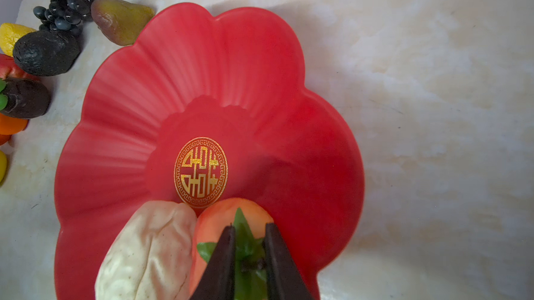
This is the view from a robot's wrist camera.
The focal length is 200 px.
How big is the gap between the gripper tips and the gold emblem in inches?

Approx. 4.1 inches

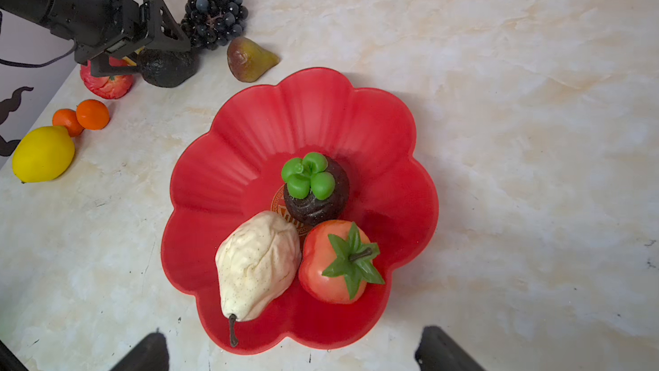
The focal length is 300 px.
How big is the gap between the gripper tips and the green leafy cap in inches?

Approx. 4.6 inches

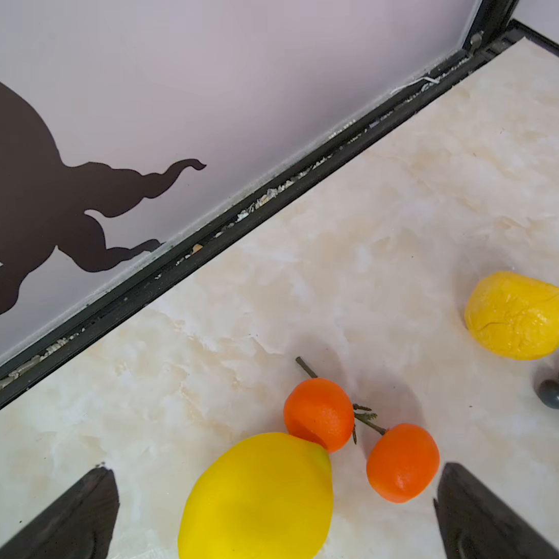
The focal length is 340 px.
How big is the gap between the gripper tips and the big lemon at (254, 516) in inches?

Approx. 3.4 inches

